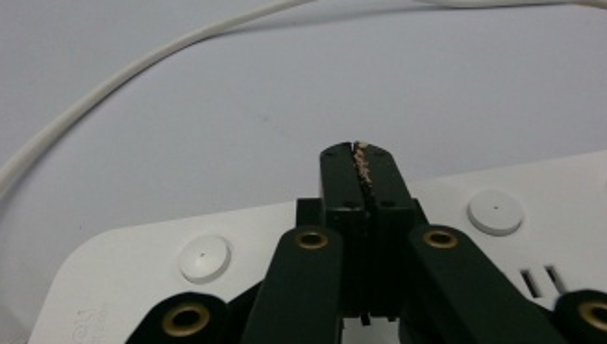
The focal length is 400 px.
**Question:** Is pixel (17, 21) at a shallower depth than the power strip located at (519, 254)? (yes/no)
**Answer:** No.

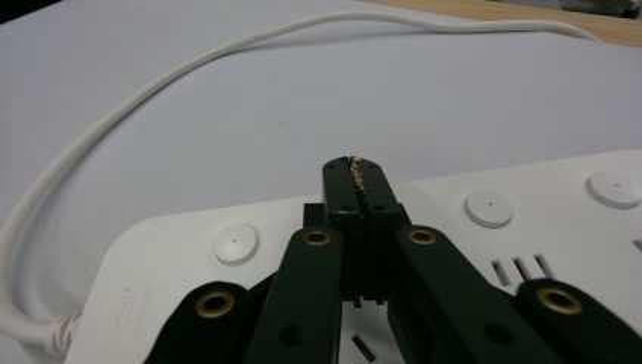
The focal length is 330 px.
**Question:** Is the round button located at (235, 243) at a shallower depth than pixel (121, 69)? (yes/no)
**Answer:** Yes.

